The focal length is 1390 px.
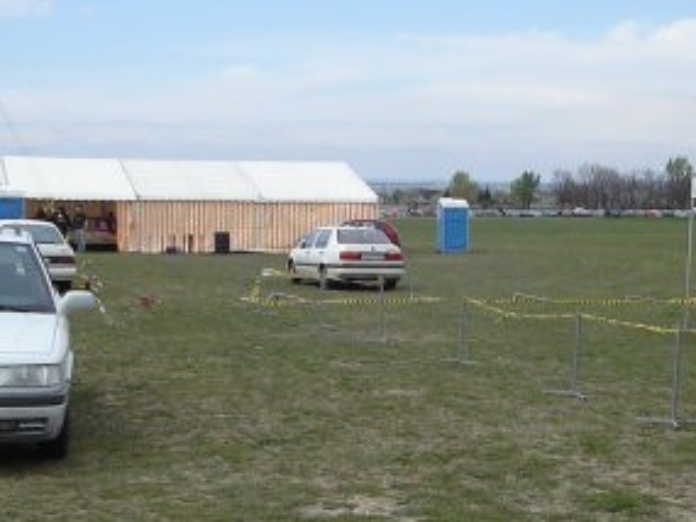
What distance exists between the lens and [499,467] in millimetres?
9503

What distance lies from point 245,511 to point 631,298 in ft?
67.3

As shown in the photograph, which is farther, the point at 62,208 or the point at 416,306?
the point at 62,208

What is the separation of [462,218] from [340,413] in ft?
142

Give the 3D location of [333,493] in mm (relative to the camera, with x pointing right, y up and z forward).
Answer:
(-91, -1458, 8640)

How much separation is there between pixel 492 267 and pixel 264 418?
3048 centimetres

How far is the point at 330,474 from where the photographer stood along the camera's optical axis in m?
9.24

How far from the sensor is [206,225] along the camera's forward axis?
168 ft

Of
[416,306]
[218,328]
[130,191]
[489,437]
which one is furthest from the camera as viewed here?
[130,191]

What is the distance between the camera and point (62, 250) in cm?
2999

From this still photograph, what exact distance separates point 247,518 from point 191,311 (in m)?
15.4

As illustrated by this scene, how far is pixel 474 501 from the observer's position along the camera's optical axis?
8464 millimetres

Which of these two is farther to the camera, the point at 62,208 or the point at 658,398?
the point at 62,208

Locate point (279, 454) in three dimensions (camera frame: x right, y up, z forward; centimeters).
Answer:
(-49, -139, 991)

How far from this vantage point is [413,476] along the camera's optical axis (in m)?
9.18

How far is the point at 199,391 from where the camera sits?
43.1ft

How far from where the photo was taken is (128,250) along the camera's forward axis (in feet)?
167

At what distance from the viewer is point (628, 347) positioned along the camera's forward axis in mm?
17359

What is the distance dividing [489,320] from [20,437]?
13443mm

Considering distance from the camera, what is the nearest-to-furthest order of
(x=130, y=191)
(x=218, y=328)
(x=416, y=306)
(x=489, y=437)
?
1. (x=489, y=437)
2. (x=218, y=328)
3. (x=416, y=306)
4. (x=130, y=191)

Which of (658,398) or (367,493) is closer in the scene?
(367,493)

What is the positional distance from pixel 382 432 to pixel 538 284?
72.5ft

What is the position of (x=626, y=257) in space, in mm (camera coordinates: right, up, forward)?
(9795, 121, 48780)
